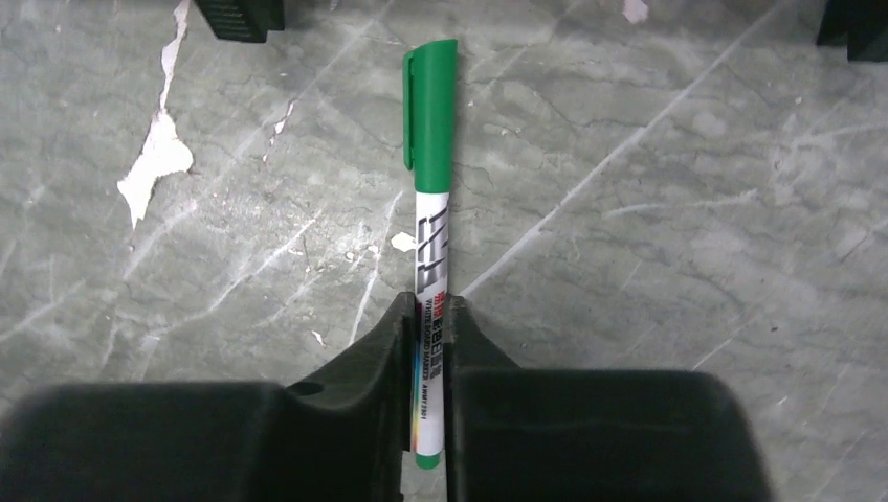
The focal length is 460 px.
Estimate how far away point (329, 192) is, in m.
0.143
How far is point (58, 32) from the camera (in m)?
0.132
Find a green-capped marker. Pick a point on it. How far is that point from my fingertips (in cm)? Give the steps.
Where the fingertips would meet: at (434, 306), depth ≈ 14.9 cm
Green-capped marker: at (429, 199), depth ≈ 13.6 cm
Ahead = object depth − fingertip depth = 13.6 − 14.9 = -1.3 cm
Right of the fingertips ≈ -0.1 cm
Down from the fingertips ≈ -3.4 cm
Total distance = √(ahead² + right² + down²) = √((-1.3)² + (-0.1)² + (-3.4)²) = 3.6 cm
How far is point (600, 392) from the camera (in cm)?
3.4
